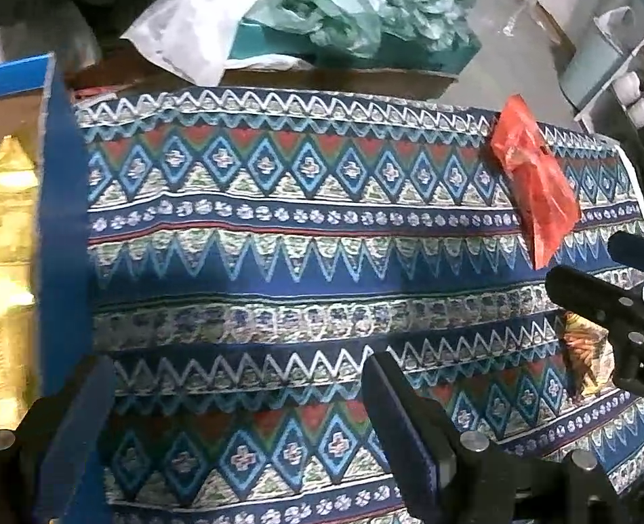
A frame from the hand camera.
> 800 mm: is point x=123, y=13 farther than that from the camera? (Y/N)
N
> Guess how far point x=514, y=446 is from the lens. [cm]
Roughly 29.5 cm from the viewpoint.
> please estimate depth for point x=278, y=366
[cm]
I'd estimate 26.1 cm.
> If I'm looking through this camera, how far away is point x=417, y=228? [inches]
Roughly 13.5 in from the viewpoint.
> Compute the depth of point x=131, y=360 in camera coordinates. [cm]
Somewhere near 23.6 cm.
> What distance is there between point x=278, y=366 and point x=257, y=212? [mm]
Approximately 110 mm.
